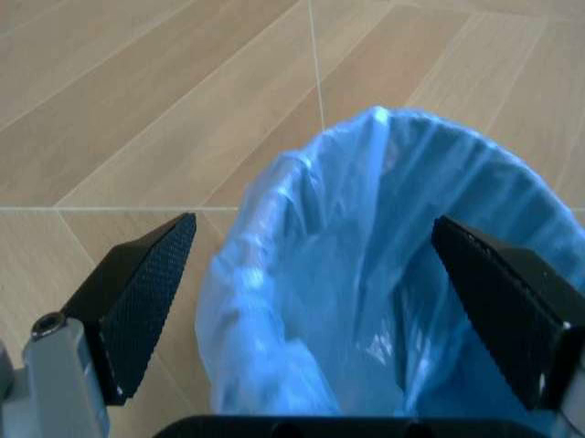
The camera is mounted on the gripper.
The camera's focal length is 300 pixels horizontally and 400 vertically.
Please tell me the depth of the spot at pixel (15, 273) as seen from the camera. I need it in mm. 379 mm.
Is the spot at pixel (564, 41) at less than 300 mm from the camera? No.
Using depth, how far is the spot at pixel (458, 54) from the spot at pixel (15, 273)? I need it in mm. 842 mm.
